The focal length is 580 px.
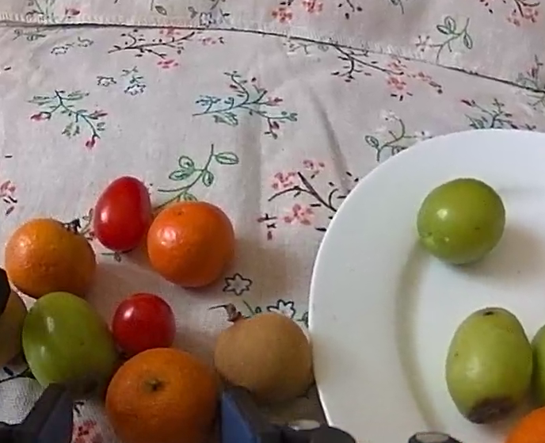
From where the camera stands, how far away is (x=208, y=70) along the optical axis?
0.296 m

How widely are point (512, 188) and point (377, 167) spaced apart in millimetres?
61

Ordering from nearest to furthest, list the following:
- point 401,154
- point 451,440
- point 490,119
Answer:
point 451,440, point 401,154, point 490,119

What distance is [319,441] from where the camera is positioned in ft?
0.300

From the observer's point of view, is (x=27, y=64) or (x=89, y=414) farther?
(x=27, y=64)

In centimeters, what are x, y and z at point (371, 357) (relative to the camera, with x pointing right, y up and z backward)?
(3.1, -4.0, -17.6)

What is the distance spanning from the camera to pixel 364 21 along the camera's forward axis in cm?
31.9

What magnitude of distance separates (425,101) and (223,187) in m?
0.123

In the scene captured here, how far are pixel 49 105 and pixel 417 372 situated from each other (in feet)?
0.668

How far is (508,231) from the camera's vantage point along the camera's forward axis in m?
0.222

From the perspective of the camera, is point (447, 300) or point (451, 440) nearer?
point (451, 440)

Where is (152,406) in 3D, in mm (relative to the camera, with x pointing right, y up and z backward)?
(-30, -48, -146)

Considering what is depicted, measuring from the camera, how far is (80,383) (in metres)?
0.156

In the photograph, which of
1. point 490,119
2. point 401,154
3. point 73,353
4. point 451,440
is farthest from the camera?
point 490,119

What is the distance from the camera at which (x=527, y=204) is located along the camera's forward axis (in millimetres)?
231

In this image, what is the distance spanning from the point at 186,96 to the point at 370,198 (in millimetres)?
109

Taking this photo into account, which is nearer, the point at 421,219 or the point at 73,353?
the point at 73,353

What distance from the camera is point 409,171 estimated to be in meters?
0.230

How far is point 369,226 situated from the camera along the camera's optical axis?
210 millimetres

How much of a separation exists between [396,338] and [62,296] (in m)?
0.105

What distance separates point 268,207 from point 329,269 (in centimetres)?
4.7

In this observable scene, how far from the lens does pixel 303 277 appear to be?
0.208m

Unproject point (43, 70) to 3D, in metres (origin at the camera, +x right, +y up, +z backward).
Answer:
(-0.120, 0.083, -0.293)
